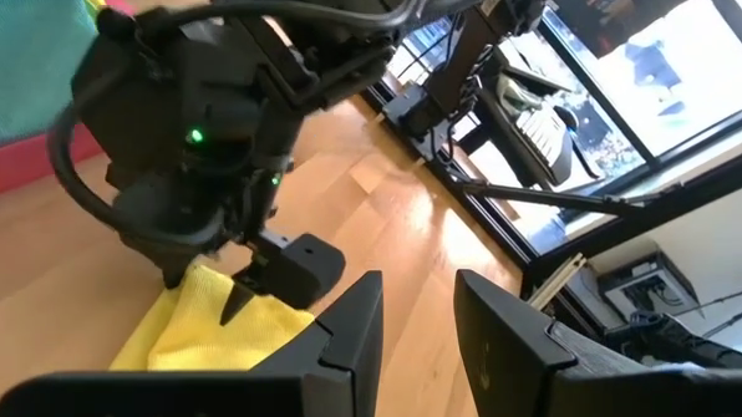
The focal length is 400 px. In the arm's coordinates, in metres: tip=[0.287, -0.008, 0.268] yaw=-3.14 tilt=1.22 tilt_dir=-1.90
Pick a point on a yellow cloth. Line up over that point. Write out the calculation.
Yellow cloth: at (181, 341)
Going straight down, the gripper lands: below the picture
Offset right in the picture: about 0.014 m
Offset up in the picture: about 0.090 m
Picture right, in the arm's axes = (cos(yaw), sin(yaw)) = (cos(-3.14), sin(-3.14)) = (-1.000, -0.002)
Picture up, in the arm's axes = (-sin(yaw), cos(yaw)) = (0.002, -1.000)
Move = offset right * picture right + offset up * picture up = 0.014 * (-1.000, -0.002) + 0.090 * (0.002, -1.000) = (-0.014, -0.090) m
Target = tip + move = (0.287, -0.008) + (-0.014, -0.090) = (0.273, -0.098) m
Distance to move = sqrt((-0.014)^2 + (-0.090)^2) = 0.091 m
Lined up before the move (within 0.02 m)? 0.091 >= 0.02, so no
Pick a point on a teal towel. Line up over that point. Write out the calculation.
Teal towel: at (34, 28)
Going straight down, the gripper lands: below the picture
Offset right in the picture: about -0.178 m
Offset up in the picture: about 0.237 m
Picture right, in the arm's axes = (cos(yaw), sin(yaw)) = (cos(-3.14), sin(-3.14)) = (-1.000, -0.002)
Picture up, in the arm's axes = (-sin(yaw), cos(yaw)) = (0.002, -1.000)
Move = offset right * picture right + offset up * picture up = -0.178 * (-1.000, -0.002) + 0.237 * (0.002, -1.000) = (0.178, -0.237) m
Target = tip + move = (0.287, -0.008) + (0.178, -0.237) = (0.465, -0.245) m
Distance to move = sqrt(0.178^2 + (-0.237)^2) = 0.296 m
Lined up before the move (within 0.02 m)? 0.296 >= 0.02, so no
